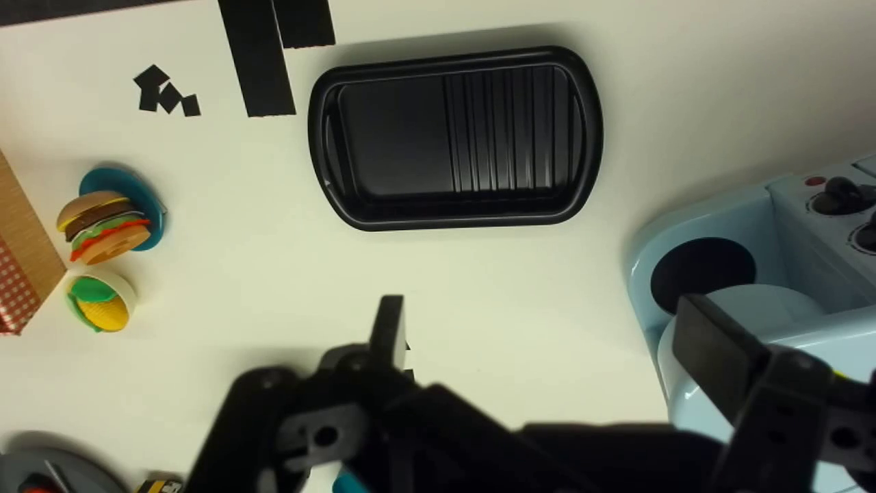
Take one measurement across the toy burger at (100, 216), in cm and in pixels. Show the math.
True size ≈ 6.9 cm
Edge pixels: (91, 193), (116, 256)
Size in the image = √((116 - 91)² + (256 - 193)²) = 68 px
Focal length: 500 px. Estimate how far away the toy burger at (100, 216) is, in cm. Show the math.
Distance from the camera = focal length × true size / size in the image = 500 × 6.9 / 68 = 50.7 cm
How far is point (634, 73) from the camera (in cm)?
41.9
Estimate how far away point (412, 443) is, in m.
0.09
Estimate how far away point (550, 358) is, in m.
0.57
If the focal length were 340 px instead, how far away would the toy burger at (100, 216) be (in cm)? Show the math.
Distance from the camera = focal length × true size / size in the image = 340 × 6.9 / 68 = 34.5 cm
